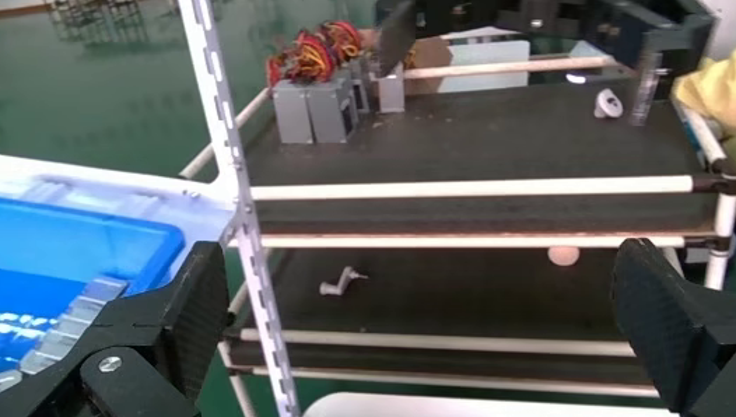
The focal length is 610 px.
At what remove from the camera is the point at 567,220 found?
3.503 feet

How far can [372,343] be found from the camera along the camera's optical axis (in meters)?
1.259

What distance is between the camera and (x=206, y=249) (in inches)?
5.91

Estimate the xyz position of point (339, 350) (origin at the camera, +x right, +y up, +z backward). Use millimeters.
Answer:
(-60, -302, -1284)

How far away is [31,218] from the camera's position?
1.740 feet

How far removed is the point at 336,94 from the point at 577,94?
0.576 metres

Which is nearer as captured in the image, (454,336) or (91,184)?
(91,184)

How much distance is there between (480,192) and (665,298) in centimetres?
93.9

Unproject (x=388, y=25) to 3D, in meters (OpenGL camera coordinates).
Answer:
(0.009, 0.082, -0.275)

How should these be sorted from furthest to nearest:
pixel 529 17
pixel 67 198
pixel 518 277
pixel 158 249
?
pixel 518 277, pixel 67 198, pixel 158 249, pixel 529 17

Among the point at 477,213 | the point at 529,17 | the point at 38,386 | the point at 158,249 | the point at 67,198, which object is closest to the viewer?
the point at 38,386

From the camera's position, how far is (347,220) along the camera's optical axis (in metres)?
1.119

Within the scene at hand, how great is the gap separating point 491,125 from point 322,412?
0.850 m

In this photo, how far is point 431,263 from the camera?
147.5cm

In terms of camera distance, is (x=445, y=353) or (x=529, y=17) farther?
(x=445, y=353)

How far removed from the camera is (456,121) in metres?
1.426

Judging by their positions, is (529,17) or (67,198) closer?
(529,17)

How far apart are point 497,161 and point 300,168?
0.406 metres

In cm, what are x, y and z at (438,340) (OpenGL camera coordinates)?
(14.6, -27.2, -124.0)

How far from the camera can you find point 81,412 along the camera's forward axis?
0.104 metres

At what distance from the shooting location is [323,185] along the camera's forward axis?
1199 millimetres

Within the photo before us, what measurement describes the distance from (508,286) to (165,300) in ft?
4.279

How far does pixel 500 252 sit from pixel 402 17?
1.269m
